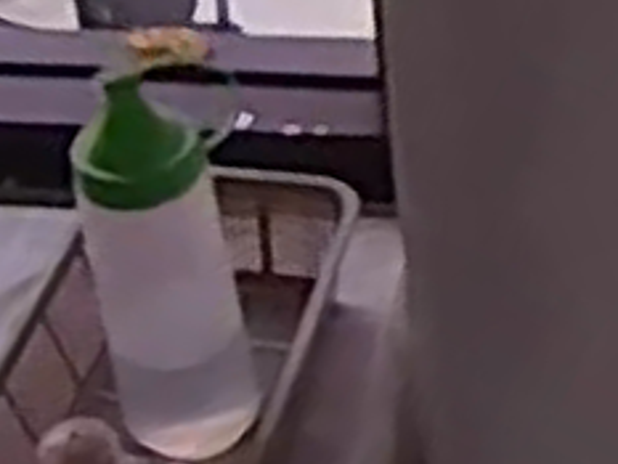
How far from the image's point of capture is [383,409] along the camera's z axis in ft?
3.273

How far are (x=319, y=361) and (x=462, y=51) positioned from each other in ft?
0.929

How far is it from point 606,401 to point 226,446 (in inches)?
7.95

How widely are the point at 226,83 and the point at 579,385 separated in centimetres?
32.5

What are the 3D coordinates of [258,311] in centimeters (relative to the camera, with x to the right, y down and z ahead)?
(-2.8, 4.5, 104.0)

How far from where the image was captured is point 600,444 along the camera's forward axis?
908mm

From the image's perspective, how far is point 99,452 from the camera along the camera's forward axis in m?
0.869

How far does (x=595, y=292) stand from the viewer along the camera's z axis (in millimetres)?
853

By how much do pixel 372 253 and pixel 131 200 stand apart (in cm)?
20.1

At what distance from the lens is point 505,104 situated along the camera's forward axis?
792 mm

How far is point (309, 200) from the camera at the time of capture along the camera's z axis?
1.037m

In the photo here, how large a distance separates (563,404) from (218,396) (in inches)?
7.06

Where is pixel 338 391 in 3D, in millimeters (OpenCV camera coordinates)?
(16, 86, 1003)

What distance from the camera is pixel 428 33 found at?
780 mm

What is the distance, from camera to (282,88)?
113.0 cm

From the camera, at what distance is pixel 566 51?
0.767m

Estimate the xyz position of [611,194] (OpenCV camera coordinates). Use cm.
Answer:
(13.3, -1.6, 81.2)

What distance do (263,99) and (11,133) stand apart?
0.564 feet
